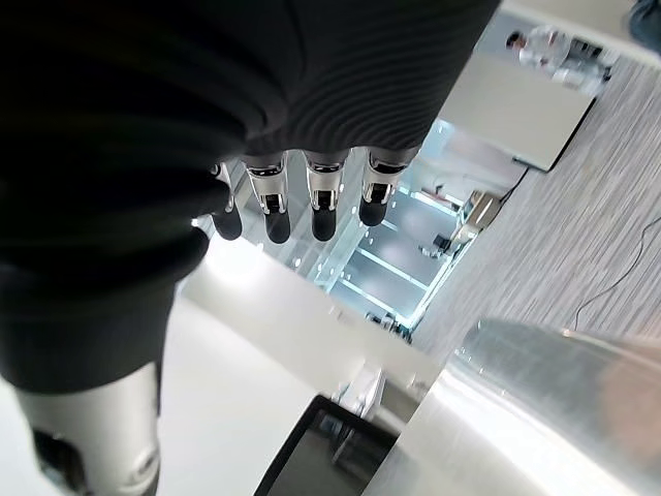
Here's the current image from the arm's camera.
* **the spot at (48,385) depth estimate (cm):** 5.4
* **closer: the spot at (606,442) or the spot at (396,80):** spot at (396,80)
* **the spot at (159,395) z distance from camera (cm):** 7.4
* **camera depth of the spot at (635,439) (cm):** 17.2
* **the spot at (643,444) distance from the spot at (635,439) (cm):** 0.6
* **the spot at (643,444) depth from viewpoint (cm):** 16.6
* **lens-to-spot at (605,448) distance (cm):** 18.3
